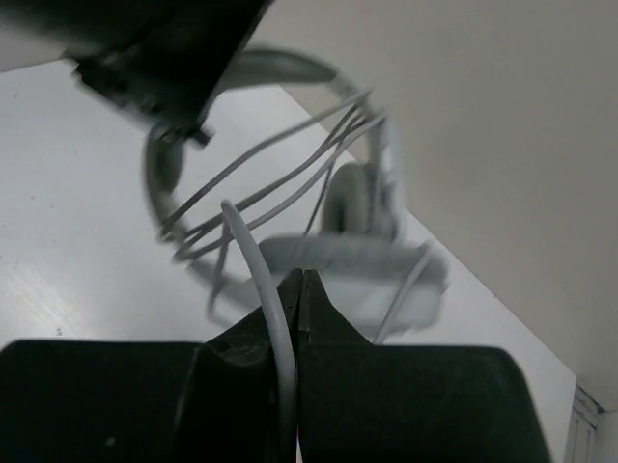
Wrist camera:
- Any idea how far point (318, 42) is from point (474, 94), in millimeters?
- 316 millimeters
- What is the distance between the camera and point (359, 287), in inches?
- 7.3 inches
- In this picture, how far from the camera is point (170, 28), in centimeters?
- 14.0 centimeters
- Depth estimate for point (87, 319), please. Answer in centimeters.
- 46.0 centimeters
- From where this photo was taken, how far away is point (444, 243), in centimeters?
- 80.8 centimeters
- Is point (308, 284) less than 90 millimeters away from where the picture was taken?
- nope
